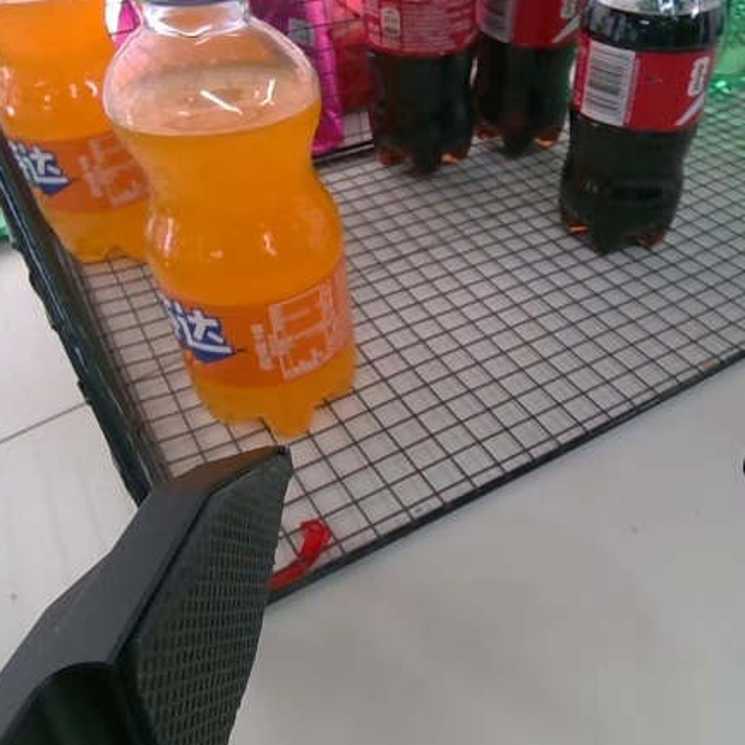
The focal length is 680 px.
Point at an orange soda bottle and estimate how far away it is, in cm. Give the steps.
Position in the image: (236, 229)
Opposite edges: (147, 224), (330, 194)
Size in pixels = sqrt((330 - 147)^2 + (224 - 194)^2) = 185 px
Real size ≈ 5.5 cm
Depth = focal length * real size / size in pixels = 680 * 5.5 / 185 = 20.2 cm
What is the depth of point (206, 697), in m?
0.072
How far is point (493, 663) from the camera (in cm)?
18.9
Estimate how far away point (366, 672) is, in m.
0.186
